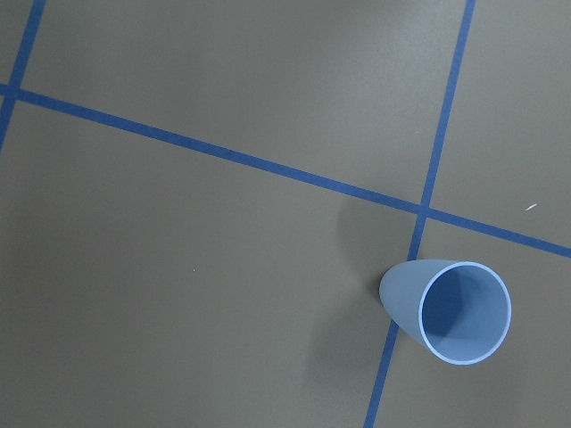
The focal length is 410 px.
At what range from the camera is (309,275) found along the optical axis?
15.97 inches

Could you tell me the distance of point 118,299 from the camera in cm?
37.6

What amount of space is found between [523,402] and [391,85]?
0.366m

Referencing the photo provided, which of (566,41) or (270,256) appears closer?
(270,256)

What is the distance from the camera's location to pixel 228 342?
1.287ft

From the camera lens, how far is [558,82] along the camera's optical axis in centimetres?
45.4

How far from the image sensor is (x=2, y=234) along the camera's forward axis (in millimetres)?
360

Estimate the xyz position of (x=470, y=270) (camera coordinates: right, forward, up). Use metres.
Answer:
(0.150, 0.337, -0.044)

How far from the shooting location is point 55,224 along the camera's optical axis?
36.7cm

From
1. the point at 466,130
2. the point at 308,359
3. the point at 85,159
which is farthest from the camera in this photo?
the point at 466,130

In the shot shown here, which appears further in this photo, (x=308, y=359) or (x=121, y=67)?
(x=308, y=359)

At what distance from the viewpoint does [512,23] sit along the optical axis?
17.49 inches

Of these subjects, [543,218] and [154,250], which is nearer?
[154,250]

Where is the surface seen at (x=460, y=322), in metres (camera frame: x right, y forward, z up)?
(0.157, 0.372, -0.095)

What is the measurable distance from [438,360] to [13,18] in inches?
20.34

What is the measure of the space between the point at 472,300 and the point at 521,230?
0.134 metres

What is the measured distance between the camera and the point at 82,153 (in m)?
0.371

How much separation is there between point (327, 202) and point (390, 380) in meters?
0.191

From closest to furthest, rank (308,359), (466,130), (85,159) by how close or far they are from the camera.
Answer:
(85,159), (308,359), (466,130)

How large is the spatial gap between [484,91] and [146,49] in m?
0.343

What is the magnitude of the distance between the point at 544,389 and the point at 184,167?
0.448m

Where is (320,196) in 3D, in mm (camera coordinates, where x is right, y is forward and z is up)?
(34, 408, 20)

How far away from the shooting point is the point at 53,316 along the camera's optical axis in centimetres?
36.7
